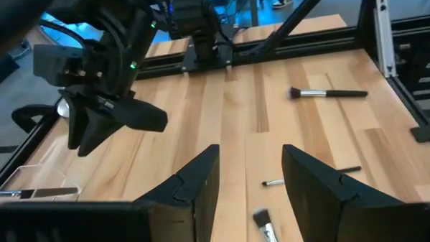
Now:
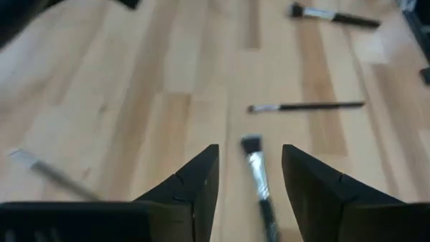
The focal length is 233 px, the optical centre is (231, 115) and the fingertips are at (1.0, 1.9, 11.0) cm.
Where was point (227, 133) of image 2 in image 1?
[246, 207]
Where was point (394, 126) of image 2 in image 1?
[391, 185]
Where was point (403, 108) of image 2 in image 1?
[398, 165]
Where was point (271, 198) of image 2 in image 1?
out of view
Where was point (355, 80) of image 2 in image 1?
[351, 147]
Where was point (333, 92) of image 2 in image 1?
[333, 161]
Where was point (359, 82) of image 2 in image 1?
[355, 148]
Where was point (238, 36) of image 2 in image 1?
[250, 122]
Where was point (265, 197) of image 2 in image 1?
out of view
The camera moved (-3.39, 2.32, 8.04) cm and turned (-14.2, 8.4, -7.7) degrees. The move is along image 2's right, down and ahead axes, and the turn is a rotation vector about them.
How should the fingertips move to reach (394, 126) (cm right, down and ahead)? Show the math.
In image 1: (391, 185)
Lens distortion: small
Without the rotation = (391, 185) rotated by (14.2, -8.4, 7.7) degrees = (333, 138)
Shift in x = 333 - 394 = -61 px
Pixels from centre = 333 - 231 = 102 px
Depth = (focal length · move right - pixels from centre · move ahead) / shift = (233 · (-3.39) - 102 · 8.04) / (-61) = (-789.87 - 820.08) / (-61) = -1609.95 / (-61) = 26.4 cm
Right of the camera ≈ 18.7 cm
Down from the camera ≈ 1.3 cm
From the fingertips = (right, down, depth) - fingertips = (18.7, 1.3, 26.4) - (1.0, 1.9, 11.0) = (17.7, -0.6, 15.4) cm
If I closed now, would that point be between the fingertips? no
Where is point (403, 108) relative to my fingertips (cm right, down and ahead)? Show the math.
In image 1: (398, 165)
Lens distortion: small
Without the rotation = (398, 165) rotated by (14.2, -8.4, 7.7) degrees = (344, 122)
Shift in x = 344 - 403 = -59 px
Pixels from centre = 344 - 231 = 113 px
Depth = (focal length · move right - pixels from centre · move ahead) / shift = (233 · (-3.39) - 113 · 8.04) / (-59) = (-789.87 - 908.52) / (-59) = -1698.39 / (-59) = 28.8 cm
Right of the camera ≈ 21.5 cm
Down from the camera ≈ -1.0 cm
From the fingertips = (right, down, depth) - fingertips = (21.5, -1.0, 28.8) - (1.0, 1.9, 11.0) = (20.5, -2.9, 17.8) cm
If I closed now, would that point be between the fingertips? no
